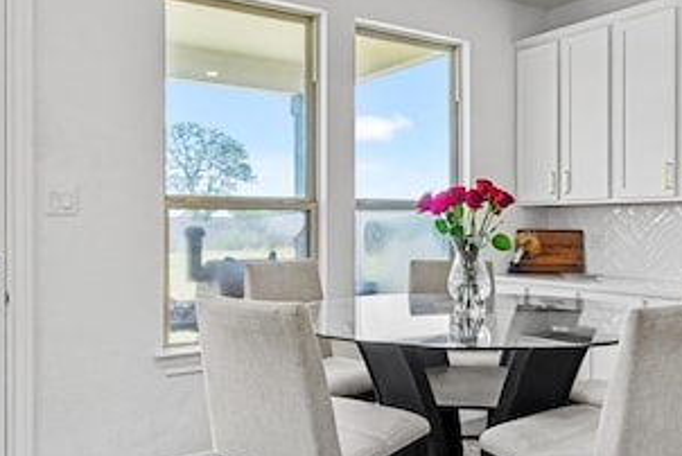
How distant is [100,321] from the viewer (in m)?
3.19

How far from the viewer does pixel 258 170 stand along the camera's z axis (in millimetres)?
3733

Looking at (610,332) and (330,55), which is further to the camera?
(330,55)

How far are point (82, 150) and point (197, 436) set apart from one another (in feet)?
4.56

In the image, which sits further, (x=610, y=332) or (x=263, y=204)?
(x=263, y=204)

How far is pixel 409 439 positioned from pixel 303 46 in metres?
2.42

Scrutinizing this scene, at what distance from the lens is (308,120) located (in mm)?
3881

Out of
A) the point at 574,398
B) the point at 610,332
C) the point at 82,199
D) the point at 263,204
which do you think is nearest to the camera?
the point at 610,332

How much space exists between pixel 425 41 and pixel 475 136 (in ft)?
2.13

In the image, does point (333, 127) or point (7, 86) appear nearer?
point (7, 86)

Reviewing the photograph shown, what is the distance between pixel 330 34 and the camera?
12.6ft

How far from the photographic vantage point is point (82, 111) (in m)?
3.14

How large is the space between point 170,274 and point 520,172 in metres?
2.33

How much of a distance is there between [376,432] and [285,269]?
1.42 meters

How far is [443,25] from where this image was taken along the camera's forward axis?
4.32 meters

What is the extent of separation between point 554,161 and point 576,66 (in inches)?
22.7

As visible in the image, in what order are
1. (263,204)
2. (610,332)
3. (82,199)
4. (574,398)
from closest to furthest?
(610,332) < (574,398) < (82,199) < (263,204)

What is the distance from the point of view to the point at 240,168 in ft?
12.1

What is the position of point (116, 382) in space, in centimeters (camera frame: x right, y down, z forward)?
(-96, 66, 323)

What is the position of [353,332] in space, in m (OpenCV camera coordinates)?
(0.04, 0.31, 2.22)

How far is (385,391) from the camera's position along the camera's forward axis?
2.42 m

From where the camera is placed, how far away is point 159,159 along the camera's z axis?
3339 mm

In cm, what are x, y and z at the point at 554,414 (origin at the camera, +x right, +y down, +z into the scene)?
(64, 55, 219)
